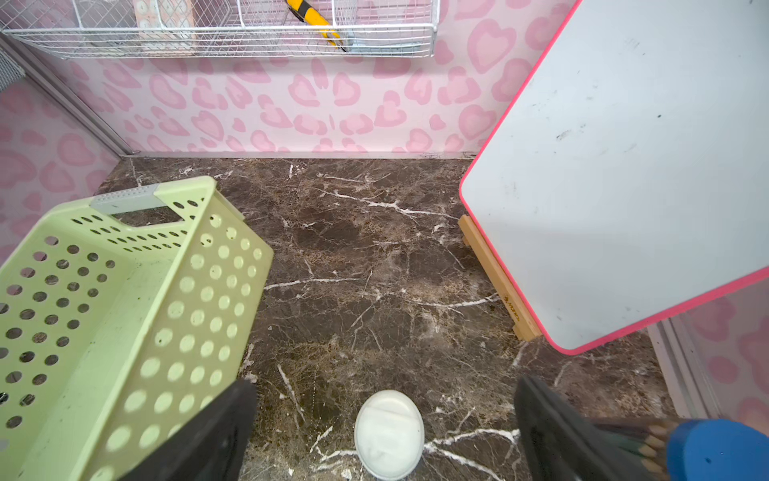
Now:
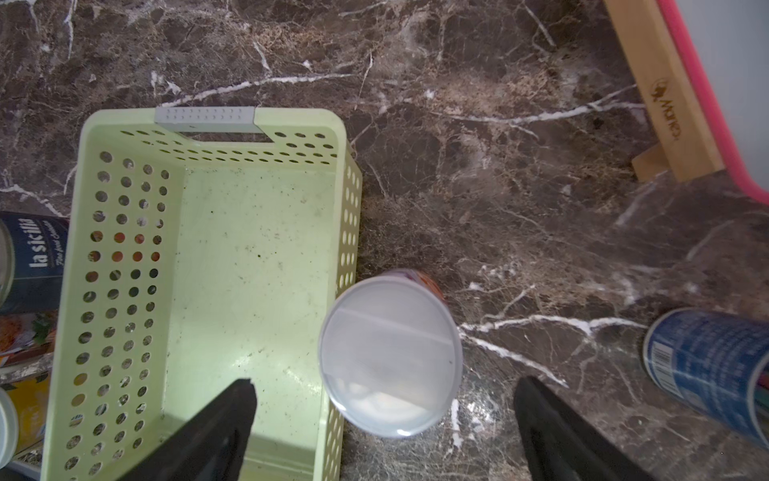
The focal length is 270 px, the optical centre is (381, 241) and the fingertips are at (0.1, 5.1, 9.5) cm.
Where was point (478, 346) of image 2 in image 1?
[445, 456]
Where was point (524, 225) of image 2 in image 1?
[463, 367]
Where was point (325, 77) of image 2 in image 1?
[345, 279]
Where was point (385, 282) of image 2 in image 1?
[387, 393]
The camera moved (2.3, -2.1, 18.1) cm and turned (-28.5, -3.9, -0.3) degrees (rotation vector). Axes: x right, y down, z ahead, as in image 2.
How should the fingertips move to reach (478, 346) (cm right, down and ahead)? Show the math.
Same point in image 1: (445, 456)
Lens distortion: small, but non-square pixels can throw off triangulation
Depth ~ 22.8 cm
Right of the camera ~ 8.2 cm
Down from the camera ~ 8.3 cm
Offset = (right, down, depth) - fingertips = (8.2, 8.3, 22.8) - (0.1, 5.1, 9.5) = (8.1, 3.2, 13.3) cm
Between the fingers? no
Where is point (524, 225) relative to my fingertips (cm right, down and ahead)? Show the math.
Same point in image 1: (463, 367)
Lens distortion: small
Without the rotation = (463, 367) rotated by (28.5, 3.9, 0.3) degrees = (475, 226)
Parallax in x = 475 - 524 = -49 px
Pixels from centre = 475 - 381 = 94 px
Depth = (focal length * move right - pixels from centre * move ahead) / parallax = (270 * 2.3 - 94 * 18.1) / (-49) = (621 - 1701.4) / (-49) = -1080.4 / (-49) = 22.0 cm
Right of the camera = (x - centre x) * depth / focal length = (524 - 381) * 22.0 / 270 = 11.7 cm
Down from the camera = (y - centre y) * depth / focal length = (225 - 241) * 22.0 / 270 = -1.3 cm
Offset = (right, down, depth) - fingertips = (11.7, -1.3, 22.0) - (0.1, 5.1, 9.5) = (11.6, -6.4, 12.5) cm
Between the fingers? no
